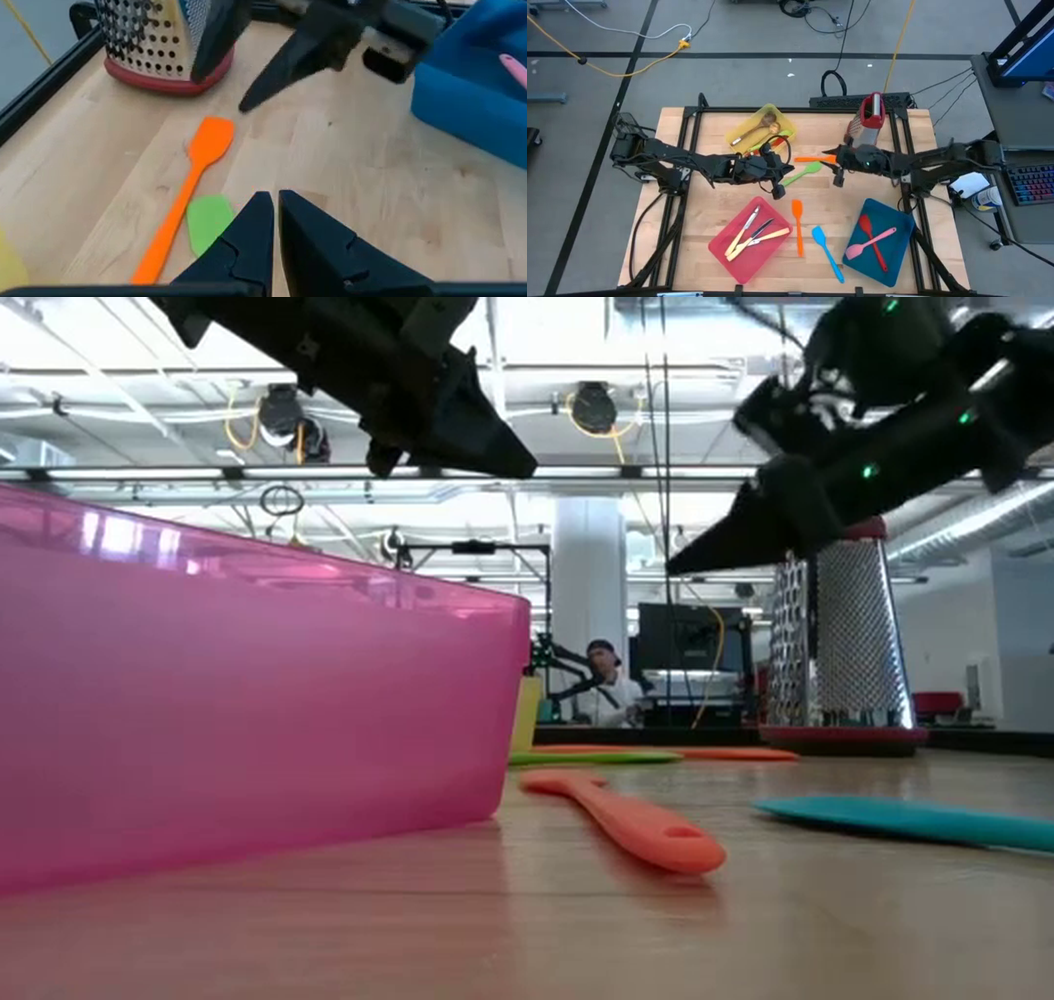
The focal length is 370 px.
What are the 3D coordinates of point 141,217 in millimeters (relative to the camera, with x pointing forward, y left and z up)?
(323, 109, -61)

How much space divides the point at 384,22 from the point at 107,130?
0.310 meters

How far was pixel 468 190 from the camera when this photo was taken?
33.8cm

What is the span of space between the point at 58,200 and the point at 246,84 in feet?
0.790

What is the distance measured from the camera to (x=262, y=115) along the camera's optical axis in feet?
1.342

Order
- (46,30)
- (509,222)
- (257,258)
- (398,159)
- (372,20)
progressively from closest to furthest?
(257,258), (372,20), (509,222), (398,159), (46,30)

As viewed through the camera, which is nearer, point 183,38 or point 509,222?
point 509,222

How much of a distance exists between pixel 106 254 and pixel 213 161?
0.127m

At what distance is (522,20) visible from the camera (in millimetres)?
434

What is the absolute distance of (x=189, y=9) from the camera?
364 mm

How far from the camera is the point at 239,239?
0.075 meters

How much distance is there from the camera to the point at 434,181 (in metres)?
0.345

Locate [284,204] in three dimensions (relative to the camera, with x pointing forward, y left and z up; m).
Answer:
(0.096, -0.005, -0.014)

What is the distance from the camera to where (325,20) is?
0.207 metres

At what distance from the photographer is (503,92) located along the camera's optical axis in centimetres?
41.9

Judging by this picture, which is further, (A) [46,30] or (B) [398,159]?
(A) [46,30]

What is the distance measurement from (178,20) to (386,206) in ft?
0.870

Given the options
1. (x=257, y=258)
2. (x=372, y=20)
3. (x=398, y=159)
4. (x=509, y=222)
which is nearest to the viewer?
(x=257, y=258)

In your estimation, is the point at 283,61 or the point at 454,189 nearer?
the point at 283,61

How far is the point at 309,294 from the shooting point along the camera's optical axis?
0.253ft

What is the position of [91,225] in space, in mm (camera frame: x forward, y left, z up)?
(317, 153, -69)

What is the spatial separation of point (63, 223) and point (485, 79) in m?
0.471

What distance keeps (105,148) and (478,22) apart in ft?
1.492
